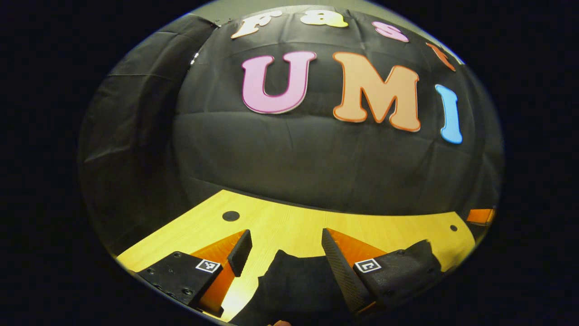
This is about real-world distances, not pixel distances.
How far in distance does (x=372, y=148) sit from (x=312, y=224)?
11.26 inches

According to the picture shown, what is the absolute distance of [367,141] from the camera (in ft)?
1.161

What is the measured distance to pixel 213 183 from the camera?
1.749ft

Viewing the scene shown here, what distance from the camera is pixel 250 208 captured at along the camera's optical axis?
391 mm

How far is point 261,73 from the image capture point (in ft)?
1.322

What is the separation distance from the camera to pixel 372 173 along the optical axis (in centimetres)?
36.7

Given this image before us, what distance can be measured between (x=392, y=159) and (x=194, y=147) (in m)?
0.755

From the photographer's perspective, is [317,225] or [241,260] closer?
[241,260]

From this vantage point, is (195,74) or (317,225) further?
(195,74)

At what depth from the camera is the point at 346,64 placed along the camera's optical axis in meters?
0.309

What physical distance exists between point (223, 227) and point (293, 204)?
23.5 cm

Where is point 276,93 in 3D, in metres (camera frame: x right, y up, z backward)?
(-0.042, 0.257, -0.405)

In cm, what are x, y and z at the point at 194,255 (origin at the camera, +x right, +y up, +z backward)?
(-7.3, -8.0, -6.9)

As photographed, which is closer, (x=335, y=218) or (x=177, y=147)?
(x=335, y=218)

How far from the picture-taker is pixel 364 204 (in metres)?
0.395

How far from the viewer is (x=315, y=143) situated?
391 mm

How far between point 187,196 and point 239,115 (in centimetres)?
58.1

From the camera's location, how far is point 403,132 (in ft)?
1.029

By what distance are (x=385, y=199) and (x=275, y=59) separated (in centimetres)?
65.8

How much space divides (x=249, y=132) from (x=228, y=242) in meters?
0.396

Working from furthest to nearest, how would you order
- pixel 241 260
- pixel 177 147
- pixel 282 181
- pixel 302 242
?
pixel 177 147 > pixel 282 181 > pixel 302 242 > pixel 241 260

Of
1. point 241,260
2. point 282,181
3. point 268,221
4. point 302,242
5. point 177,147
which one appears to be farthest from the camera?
point 177,147

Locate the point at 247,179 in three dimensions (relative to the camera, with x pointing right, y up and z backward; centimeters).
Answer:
(-14.9, -6.2, -48.2)
